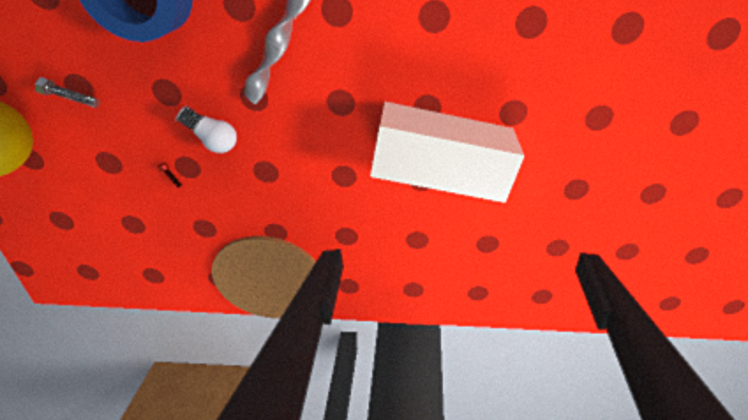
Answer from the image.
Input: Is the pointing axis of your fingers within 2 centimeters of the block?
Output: No
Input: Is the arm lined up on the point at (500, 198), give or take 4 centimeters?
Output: No
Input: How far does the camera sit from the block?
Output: Along the camera's viewing axis, the block is 23.7 centimeters out.
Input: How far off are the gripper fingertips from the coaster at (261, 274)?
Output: From the end effector fingertips to the coaster it is 25.9 centimeters.
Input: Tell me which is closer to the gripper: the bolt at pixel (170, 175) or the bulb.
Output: When the bolt at pixel (170, 175) and the bulb are compared by distance to the fingertips, the closer is the bulb.
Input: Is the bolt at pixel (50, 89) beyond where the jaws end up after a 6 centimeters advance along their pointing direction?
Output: Yes
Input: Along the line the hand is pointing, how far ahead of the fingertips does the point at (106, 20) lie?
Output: In the gripper's forward direction, the gap from the tips to the point at (106, 20) measures 13.6 centimeters.
